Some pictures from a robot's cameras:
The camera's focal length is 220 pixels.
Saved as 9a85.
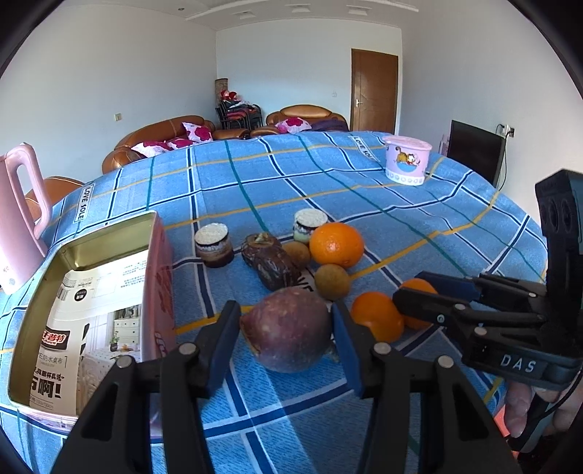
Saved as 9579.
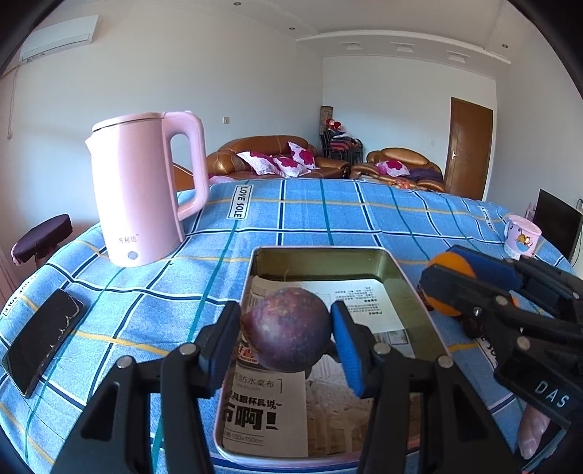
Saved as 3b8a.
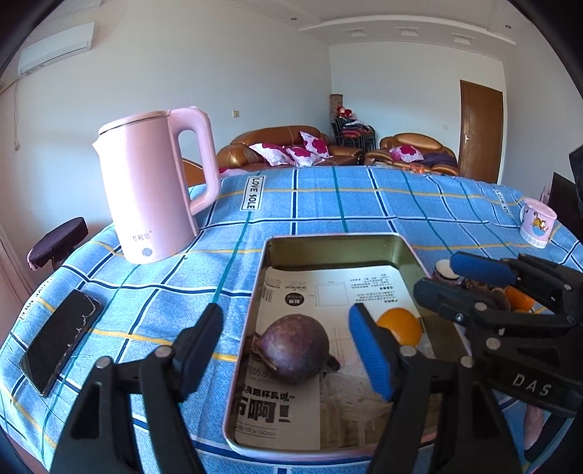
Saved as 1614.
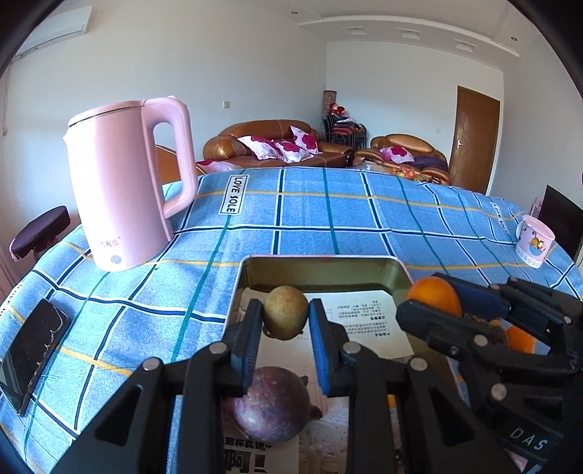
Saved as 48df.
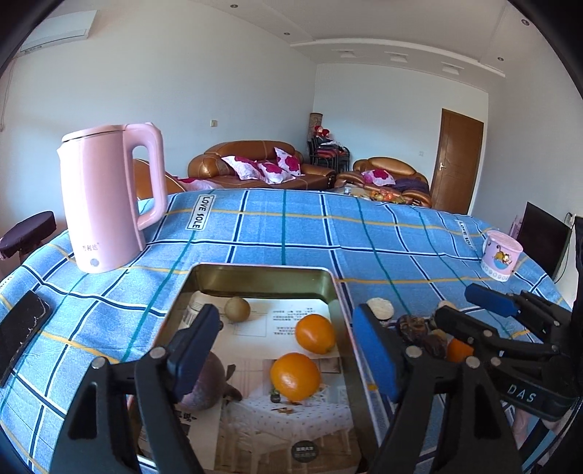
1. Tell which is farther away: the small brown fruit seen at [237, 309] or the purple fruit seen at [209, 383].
small brown fruit
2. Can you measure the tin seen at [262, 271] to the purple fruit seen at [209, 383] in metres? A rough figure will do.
0.14
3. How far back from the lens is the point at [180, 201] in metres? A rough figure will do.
0.42
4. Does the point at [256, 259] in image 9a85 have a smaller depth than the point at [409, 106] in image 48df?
Yes.
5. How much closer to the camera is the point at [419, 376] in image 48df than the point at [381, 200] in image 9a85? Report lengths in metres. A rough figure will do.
0.24
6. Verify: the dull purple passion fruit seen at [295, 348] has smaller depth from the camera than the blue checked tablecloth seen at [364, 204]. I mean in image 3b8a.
Yes.
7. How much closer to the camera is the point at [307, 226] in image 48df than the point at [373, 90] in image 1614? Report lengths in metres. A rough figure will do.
2.74
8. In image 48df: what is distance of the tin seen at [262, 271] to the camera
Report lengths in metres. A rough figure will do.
0.24
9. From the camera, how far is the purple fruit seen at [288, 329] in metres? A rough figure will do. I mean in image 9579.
0.10
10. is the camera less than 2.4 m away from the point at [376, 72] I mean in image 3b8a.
No.
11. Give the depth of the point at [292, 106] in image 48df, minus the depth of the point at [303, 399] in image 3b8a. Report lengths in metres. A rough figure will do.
3.30
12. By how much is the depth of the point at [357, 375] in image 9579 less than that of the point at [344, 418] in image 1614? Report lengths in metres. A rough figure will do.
0.05
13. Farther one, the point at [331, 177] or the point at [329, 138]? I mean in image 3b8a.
point at [329, 138]
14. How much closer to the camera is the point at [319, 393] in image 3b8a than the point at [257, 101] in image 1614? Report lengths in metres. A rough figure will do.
2.43
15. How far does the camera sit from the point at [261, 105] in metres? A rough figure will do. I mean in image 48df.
2.87
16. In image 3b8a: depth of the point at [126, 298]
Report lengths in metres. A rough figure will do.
0.22
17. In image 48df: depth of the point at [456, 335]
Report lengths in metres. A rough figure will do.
0.11
